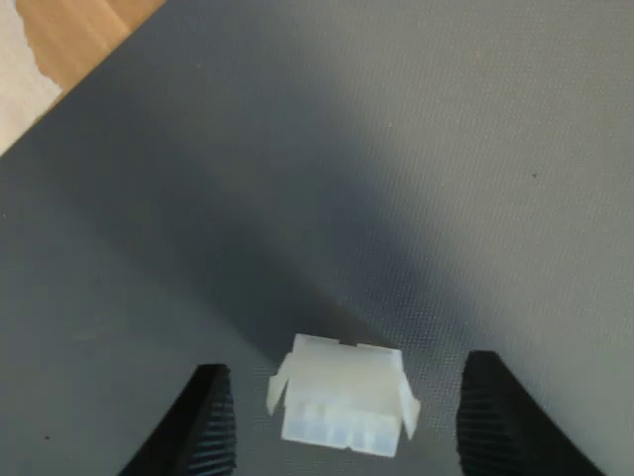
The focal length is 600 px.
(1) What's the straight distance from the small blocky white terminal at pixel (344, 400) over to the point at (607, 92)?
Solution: Approx. 7.9 cm.
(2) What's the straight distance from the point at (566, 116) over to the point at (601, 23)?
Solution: Approx. 1.8 cm.
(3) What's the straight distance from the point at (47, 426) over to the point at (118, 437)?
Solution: Approx. 1.8 cm.
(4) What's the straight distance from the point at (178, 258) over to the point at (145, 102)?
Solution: Approx. 3.4 cm.
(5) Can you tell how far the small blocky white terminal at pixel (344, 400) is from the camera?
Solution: Approx. 12.0 cm.
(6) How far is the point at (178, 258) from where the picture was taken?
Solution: Approx. 13.5 cm.
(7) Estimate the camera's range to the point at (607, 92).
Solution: Approx. 11.7 cm.
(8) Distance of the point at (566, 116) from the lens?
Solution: Approx. 11.9 cm.
